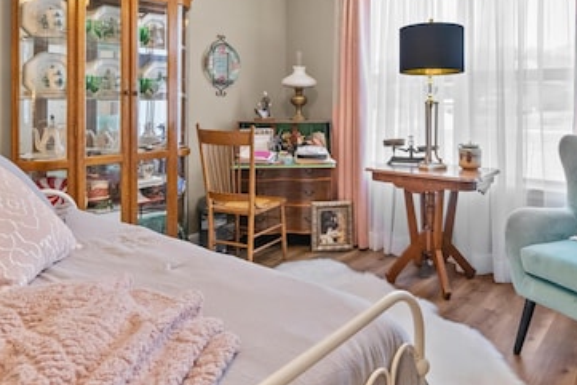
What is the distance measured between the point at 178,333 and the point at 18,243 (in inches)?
28.0

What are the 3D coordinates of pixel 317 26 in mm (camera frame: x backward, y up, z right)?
(-3902, 1479, 265)

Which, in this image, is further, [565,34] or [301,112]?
[301,112]

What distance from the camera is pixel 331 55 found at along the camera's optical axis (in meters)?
3.84

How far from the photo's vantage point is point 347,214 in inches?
143

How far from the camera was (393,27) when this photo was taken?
333 cm

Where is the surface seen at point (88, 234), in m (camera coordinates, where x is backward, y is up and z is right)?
(-1.86, -0.14, -0.72)

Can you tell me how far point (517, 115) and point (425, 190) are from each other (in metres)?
0.81

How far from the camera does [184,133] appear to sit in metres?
3.40

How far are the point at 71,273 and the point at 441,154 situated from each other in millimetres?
2485

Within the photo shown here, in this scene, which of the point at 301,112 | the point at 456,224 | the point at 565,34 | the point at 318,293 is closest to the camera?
the point at 318,293

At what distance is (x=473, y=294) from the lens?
2.76 m

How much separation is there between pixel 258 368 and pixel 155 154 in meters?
2.41

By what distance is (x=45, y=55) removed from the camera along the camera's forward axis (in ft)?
8.94

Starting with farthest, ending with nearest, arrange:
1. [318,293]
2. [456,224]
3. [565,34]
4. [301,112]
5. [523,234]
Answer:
[301,112] > [456,224] > [565,34] > [523,234] > [318,293]

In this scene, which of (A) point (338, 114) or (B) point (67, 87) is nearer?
(B) point (67, 87)

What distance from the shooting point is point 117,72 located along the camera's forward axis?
9.52ft

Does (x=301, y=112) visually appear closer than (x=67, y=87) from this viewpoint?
No

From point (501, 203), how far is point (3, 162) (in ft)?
8.82

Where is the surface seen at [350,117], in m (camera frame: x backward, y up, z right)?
(-3.55, 0.61, 0.51)

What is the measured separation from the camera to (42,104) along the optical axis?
9.10 ft

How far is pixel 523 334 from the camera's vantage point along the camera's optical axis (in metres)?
2.07

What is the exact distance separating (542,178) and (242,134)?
1.98 meters
